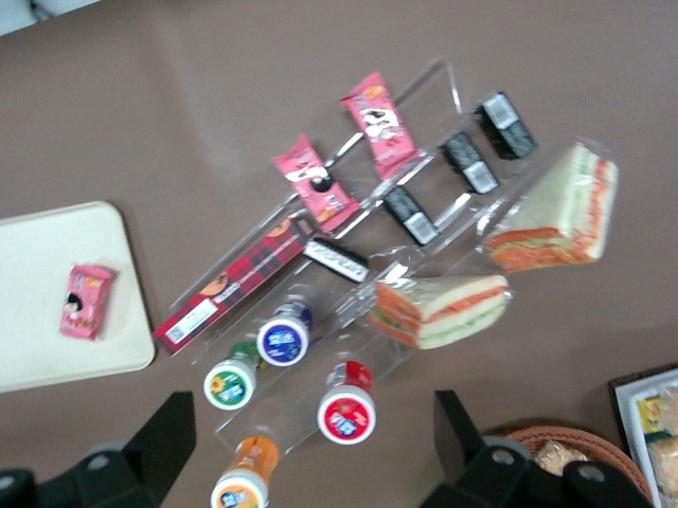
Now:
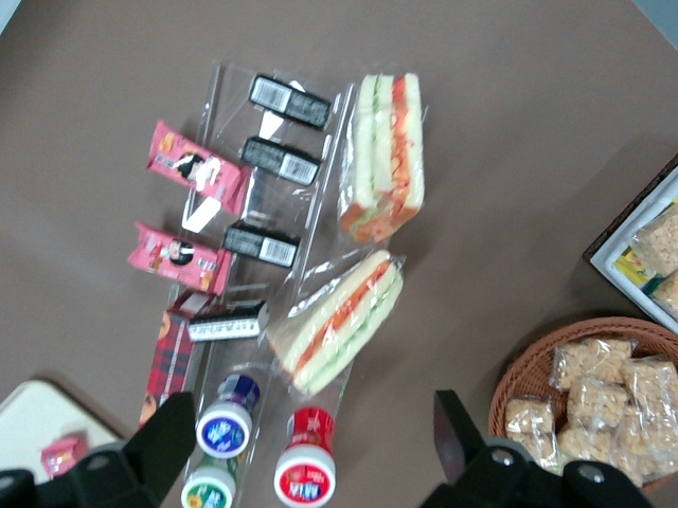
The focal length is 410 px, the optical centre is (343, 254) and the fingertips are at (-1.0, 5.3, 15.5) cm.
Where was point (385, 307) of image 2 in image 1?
[487, 320]
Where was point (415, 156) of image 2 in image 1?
[604, 222]
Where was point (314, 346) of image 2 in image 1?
[441, 314]
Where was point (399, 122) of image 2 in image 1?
[599, 192]
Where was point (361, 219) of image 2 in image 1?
[535, 242]
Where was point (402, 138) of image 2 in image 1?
[597, 204]
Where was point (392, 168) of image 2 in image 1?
[587, 220]
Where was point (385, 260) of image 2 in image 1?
[502, 285]
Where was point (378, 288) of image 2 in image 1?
[490, 303]
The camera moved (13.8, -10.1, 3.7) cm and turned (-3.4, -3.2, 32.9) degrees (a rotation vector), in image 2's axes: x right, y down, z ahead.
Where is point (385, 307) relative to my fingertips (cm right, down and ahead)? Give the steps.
Same point in image 1: (487, 320)
Lens distortion: small
Corrected for the turn = (487, 320) rotated by (3.4, 3.2, -32.9) degrees = (518, 201)
Shift in x = 518 − 385 = 133 px
Pixels from centre = 518 − 343 = 175 px
Depth = (focal length × move right − pixels from centre × move ahead) ÷ shift = (410 × 13.8 − 175 × 3.7) ÷ 133 = (5658 − 647.5) ÷ 133 = 5010.5 ÷ 133 = 37.7 cm
Right of the camera = (x − centre x) × depth ÷ focal length = (385 − 343) × 37.7 ÷ 410 = 3.9 cm
Down from the camera = (y − centre y) × depth ÷ focal length = (307 − 254) × 37.7 ÷ 410 = 4.9 cm
Offset = (right, down, depth) − fingertips = (3.9, 4.9, 37.7) − (-1.0, 5.3, 15.5) = (4.9, -0.4, 22.2) cm
Is that point where the fingertips would close? no
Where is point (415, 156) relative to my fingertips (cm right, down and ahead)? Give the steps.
Same point in image 1: (604, 222)
Lens distortion: small
Corrected for the turn = (604, 222) rotated by (3.4, 3.2, -32.9) degrees = (571, 46)
Shift in x = 571 − 415 = 156 px
Pixels from centre = 571 − 343 = 228 px
Depth = (focal length × move right − pixels from centre × move ahead) ÷ shift = (410 × 13.8 − 228 × 3.7) ÷ 156 = (5658 − 843.6) ÷ 156 = 4814.4 ÷ 156 = 30.9 cm
Right of the camera = (x − centre x) × depth ÷ focal length = (415 − 343) × 30.9 ÷ 410 = 5.4 cm
Down from the camera = (y − centre y) × depth ÷ focal length = (156 − 254) × 30.9 ÷ 410 = -7.4 cm
Offset = (right, down, depth) − fingertips = (5.4, -7.4, 30.9) − (-1.0, 5.3, 15.5) = (6.4, -12.7, 15.4) cm
Is that point where the fingertips would close? no
